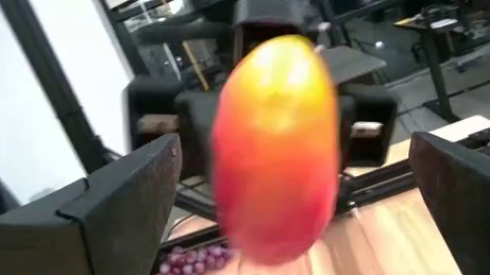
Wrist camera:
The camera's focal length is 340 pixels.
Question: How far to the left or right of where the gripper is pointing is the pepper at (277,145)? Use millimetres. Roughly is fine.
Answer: left 7

